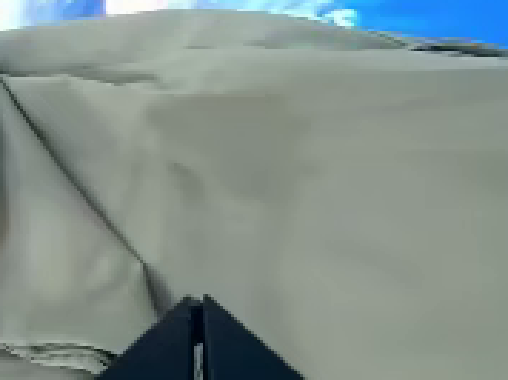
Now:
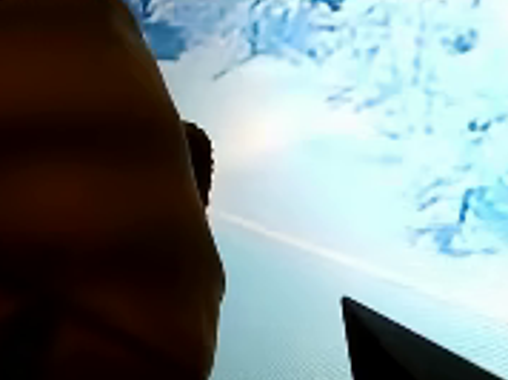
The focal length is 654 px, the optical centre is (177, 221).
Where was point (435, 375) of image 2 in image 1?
on the gripper
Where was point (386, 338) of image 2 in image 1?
on the gripper
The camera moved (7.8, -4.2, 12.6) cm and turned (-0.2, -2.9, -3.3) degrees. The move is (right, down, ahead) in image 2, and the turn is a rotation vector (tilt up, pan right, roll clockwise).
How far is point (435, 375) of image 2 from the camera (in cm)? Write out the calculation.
In image 1: it moves with the camera, so can't triangulate
Depth ≈ 12.3 cm
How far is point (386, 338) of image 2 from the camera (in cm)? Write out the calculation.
In image 1: it moves with the camera, so can't triangulate
Depth ≈ 14.2 cm
